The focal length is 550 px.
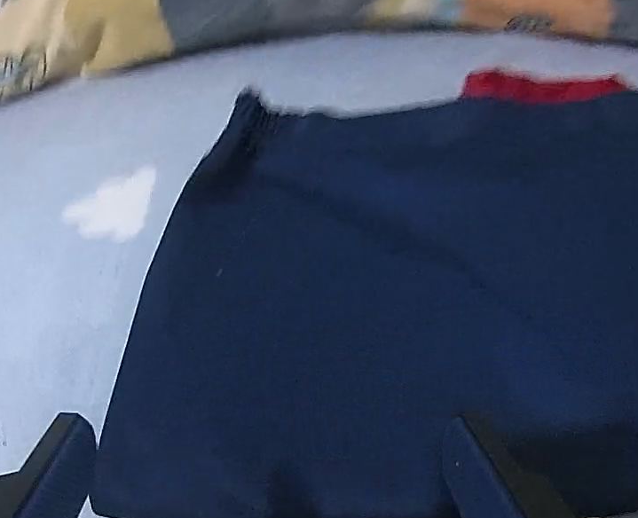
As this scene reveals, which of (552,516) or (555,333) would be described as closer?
(552,516)

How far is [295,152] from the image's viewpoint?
0.371 meters

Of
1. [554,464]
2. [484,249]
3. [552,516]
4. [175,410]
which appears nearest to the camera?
[552,516]

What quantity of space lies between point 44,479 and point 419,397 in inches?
6.80

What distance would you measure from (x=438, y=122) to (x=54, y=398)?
31.8cm

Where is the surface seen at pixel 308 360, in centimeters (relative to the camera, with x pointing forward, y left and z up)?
(24.4, 0.5, -4.6)

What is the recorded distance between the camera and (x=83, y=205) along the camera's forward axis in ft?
1.260

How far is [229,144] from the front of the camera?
0.367 metres

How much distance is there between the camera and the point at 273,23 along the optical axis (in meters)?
0.528

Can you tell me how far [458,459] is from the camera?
0.104m

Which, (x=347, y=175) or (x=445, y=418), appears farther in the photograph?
(x=347, y=175)

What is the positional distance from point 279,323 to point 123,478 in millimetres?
103

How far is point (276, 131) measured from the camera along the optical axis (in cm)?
38.7

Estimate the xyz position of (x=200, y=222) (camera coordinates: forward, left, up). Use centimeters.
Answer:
(31.5, 6.9, 2.2)

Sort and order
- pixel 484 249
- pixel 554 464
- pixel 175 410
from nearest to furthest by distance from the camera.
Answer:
pixel 554 464
pixel 175 410
pixel 484 249

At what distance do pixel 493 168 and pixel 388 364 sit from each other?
0.527 feet

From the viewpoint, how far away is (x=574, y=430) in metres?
0.205

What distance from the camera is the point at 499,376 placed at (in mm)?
227

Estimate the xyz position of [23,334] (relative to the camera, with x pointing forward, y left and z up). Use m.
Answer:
(0.291, 0.176, -0.045)

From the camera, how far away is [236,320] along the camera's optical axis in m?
0.263

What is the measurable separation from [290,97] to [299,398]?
31.5 centimetres

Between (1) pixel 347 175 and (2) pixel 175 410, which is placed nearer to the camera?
(2) pixel 175 410

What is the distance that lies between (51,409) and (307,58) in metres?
0.415
